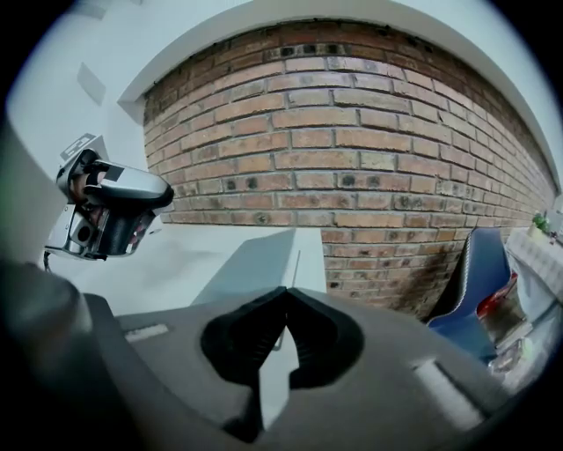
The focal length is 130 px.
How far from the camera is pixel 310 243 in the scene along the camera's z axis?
34.6 centimetres

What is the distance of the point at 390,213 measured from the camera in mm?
358

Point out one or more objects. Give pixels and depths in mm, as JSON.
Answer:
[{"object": "notebook", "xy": [256, 260], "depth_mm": 293}, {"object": "table", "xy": [168, 256], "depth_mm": 306}]

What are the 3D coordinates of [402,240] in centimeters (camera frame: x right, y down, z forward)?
(42.4, 6.4, 38.0)

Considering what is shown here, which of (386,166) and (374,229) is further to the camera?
(374,229)

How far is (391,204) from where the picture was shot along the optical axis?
1.142 feet

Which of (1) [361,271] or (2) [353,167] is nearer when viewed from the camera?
(2) [353,167]

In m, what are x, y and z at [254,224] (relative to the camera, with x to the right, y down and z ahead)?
(-0.101, 0.004, 0.467)

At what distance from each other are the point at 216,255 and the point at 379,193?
48.8cm

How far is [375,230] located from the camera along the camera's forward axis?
0.389m

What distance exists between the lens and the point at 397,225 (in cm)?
36.5

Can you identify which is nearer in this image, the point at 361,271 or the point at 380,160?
the point at 380,160

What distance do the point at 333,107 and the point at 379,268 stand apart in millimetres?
568

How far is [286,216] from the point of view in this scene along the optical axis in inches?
17.01

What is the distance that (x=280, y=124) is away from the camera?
0.329 meters

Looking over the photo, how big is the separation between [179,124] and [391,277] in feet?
3.471

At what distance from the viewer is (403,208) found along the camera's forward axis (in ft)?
1.121
